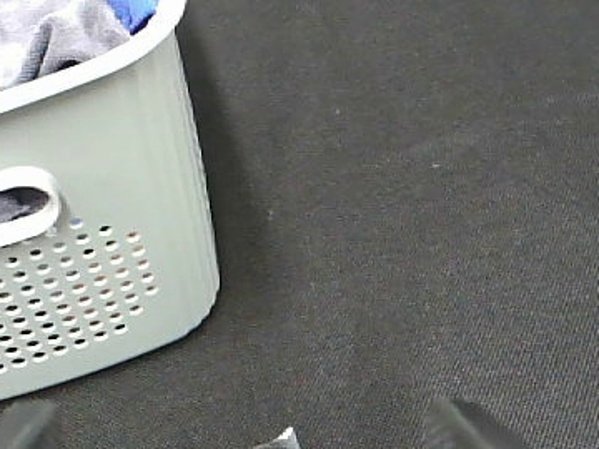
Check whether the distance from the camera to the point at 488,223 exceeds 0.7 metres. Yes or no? no
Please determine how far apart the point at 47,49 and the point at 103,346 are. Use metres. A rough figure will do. Around 0.16 metres.
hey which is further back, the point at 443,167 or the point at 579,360 Farther: the point at 443,167
